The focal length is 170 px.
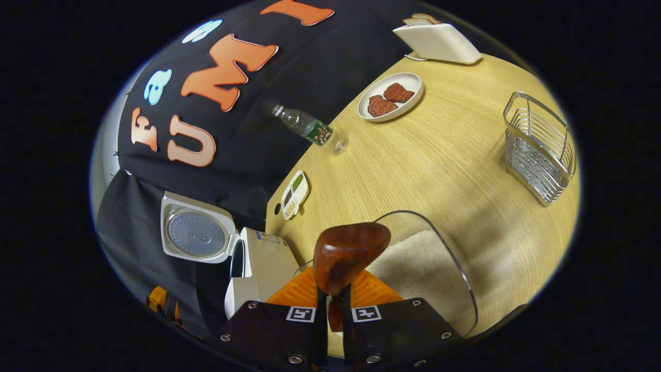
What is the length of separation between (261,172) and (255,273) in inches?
27.72

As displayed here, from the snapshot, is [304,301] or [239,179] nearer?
[304,301]

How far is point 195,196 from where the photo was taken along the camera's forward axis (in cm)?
84.1

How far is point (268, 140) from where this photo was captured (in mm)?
692

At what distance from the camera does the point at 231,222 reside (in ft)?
1.26

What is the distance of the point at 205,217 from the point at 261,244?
177 mm

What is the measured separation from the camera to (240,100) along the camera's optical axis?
49.8 centimetres

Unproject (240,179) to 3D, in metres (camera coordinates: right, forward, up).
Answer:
(-0.512, 0.840, 0.069)

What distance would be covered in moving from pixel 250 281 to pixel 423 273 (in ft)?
0.87

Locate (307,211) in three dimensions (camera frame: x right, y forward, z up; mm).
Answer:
(-76, 508, -75)

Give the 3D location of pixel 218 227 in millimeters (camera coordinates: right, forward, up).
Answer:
(-320, 379, -121)

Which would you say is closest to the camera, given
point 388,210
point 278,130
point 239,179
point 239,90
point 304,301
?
point 304,301

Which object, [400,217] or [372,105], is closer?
[400,217]

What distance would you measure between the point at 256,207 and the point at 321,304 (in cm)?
113.8

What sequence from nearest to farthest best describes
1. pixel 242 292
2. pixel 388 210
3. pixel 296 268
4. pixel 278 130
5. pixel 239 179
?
pixel 242 292 < pixel 388 210 < pixel 296 268 < pixel 278 130 < pixel 239 179

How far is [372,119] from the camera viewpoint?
0.35 meters

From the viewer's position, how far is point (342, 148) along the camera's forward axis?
442mm

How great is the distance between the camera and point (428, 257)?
17.2cm

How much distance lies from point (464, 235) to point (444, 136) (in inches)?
7.15

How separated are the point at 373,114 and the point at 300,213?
403mm

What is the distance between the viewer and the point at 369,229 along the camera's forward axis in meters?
0.08

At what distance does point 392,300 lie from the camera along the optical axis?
2.95 inches

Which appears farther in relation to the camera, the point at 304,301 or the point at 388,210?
the point at 388,210
